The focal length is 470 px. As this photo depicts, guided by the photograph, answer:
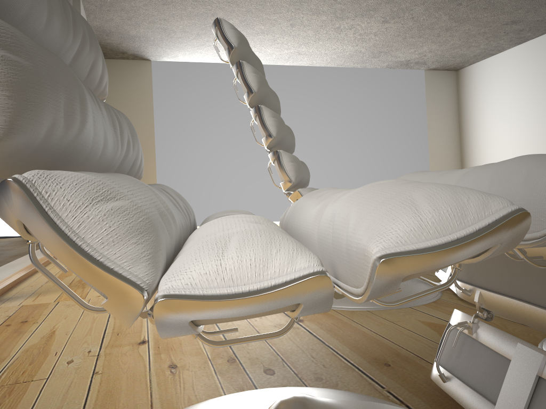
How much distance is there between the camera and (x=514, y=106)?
23.3ft

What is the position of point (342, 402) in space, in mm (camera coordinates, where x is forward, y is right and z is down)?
(619, 90, 279)

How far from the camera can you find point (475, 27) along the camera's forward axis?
6.11 m

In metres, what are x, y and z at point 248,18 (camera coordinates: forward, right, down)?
(5.44, -0.28, -1.98)

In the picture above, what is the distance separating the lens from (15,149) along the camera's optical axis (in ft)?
1.10

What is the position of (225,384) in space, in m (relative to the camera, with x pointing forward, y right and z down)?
(0.94, -0.09, 0.38)

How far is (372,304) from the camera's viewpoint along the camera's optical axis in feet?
4.89

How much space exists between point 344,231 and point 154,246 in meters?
0.17

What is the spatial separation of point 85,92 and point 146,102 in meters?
6.68

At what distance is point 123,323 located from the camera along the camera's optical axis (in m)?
0.35

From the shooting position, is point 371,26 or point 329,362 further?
point 371,26

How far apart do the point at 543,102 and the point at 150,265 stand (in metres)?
7.46

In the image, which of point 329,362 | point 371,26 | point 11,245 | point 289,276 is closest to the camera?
point 289,276

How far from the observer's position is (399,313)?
141 centimetres

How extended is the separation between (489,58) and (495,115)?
3.01ft

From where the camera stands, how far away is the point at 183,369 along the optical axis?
1027 mm

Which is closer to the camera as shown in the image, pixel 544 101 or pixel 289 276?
pixel 289 276

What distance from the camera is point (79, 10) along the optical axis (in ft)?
15.2

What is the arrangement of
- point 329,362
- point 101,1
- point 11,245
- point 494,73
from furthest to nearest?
point 494,73, point 101,1, point 11,245, point 329,362

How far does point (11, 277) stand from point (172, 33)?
167 inches

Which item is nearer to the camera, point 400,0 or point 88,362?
point 88,362

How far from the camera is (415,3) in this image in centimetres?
524

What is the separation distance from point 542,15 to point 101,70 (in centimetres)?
647
